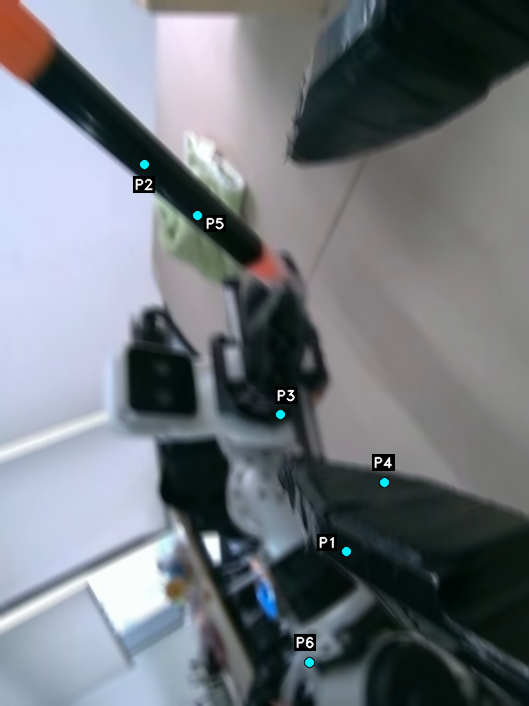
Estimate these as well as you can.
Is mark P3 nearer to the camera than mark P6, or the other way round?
mark P3
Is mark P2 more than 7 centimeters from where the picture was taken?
yep
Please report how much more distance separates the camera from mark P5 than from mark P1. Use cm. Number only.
7.3
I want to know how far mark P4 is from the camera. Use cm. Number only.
8.2
